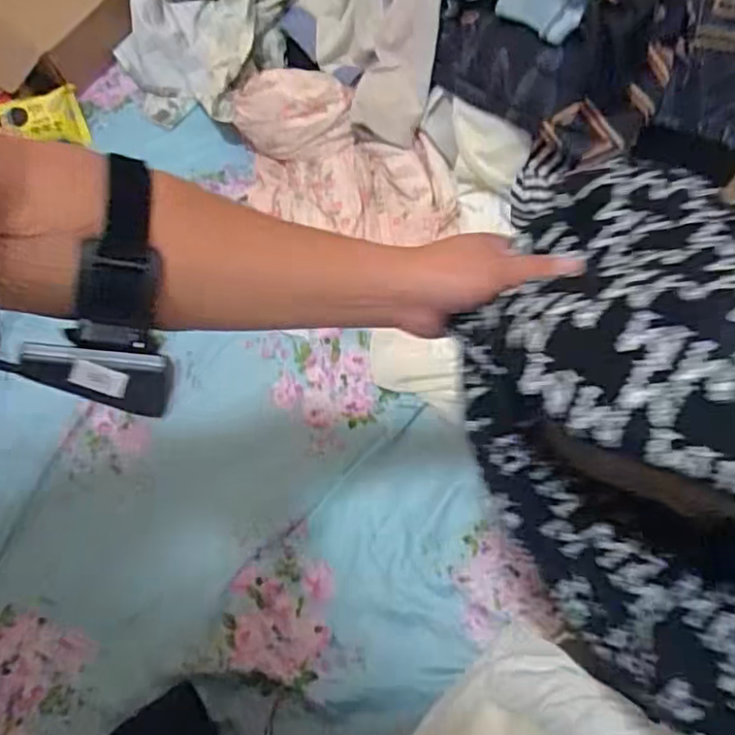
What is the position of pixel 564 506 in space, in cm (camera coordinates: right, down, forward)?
(10.9, 7.6, 37.2)

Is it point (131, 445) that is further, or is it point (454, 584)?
point (131, 445)

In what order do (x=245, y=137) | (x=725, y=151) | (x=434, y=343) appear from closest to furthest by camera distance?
(x=725, y=151), (x=434, y=343), (x=245, y=137)

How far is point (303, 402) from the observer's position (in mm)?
685

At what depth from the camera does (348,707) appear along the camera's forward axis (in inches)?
23.16

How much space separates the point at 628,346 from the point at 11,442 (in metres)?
0.609

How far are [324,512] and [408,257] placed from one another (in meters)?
0.357

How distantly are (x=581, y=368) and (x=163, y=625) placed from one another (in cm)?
49.4

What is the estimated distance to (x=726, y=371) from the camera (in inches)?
10.19

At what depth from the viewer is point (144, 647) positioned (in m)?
0.616

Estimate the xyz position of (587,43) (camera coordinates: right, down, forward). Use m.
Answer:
(0.193, -0.285, 0.544)

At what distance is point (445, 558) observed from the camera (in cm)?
62.0

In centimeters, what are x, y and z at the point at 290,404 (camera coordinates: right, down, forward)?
(-7.9, 3.6, 68.5)

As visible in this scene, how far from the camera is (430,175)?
705mm

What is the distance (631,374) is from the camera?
0.272 m

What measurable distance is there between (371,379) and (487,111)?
0.978 ft

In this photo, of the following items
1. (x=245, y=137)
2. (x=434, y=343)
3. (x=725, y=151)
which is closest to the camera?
(x=725, y=151)

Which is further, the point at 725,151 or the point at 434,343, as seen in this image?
the point at 434,343

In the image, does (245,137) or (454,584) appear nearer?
(454,584)

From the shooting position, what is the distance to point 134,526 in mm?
666

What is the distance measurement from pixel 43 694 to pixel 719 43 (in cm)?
79.2

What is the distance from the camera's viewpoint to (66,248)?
0.308 m

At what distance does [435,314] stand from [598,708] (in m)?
0.277
